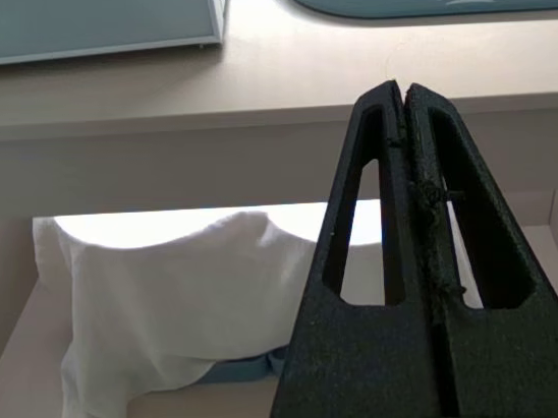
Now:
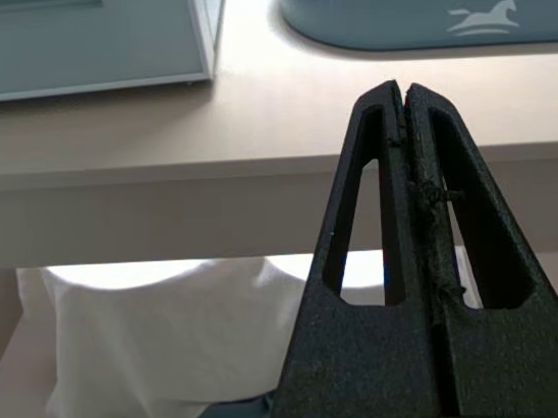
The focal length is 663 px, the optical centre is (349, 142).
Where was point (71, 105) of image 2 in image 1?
[93, 66]
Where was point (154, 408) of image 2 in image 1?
[163, 365]
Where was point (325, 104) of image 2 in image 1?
[324, 64]
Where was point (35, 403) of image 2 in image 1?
[49, 364]
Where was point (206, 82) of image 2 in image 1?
[216, 45]
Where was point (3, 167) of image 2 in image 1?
[34, 118]
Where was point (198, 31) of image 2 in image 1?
out of view
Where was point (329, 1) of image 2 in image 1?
out of view
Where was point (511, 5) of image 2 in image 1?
out of view
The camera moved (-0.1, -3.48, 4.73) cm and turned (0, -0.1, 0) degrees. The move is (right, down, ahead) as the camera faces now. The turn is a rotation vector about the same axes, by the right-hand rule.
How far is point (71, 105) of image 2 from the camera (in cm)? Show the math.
Same point in image 1: (93, 66)
Lens distortion: small
Corrected for the turn = (93, 66) rotated by (0, 0.1, 0) degrees = (94, 66)
Shift in y = 66 - 105 = -39 px
Pixels from centre = 66 - 142 = -76 px
Depth = (focal length * move down - pixels from centre * move ahead) / shift = (663 * (-3.48) - (-76) * 4.73) / (-39) = (-2307.24 - (-359.48)) / (-39) = -1947.76 / (-39) = 49.9 cm
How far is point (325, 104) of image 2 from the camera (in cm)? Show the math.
Same point in image 1: (324, 64)
Lens distortion: small
Corrected for the turn = (324, 64) rotated by (0, 0.1, 0) degrees = (325, 64)
Shift in y = 64 - 104 = -40 px
Pixels from centre = 64 - 142 = -78 px
Depth = (focal length * move down - pixels from centre * move ahead) / shift = (663 * (-3.48) - (-78) * 4.73) / (-40) = (-2307.24 - (-368.94)) / (-40) = -1938.3 / (-40) = 48.5 cm
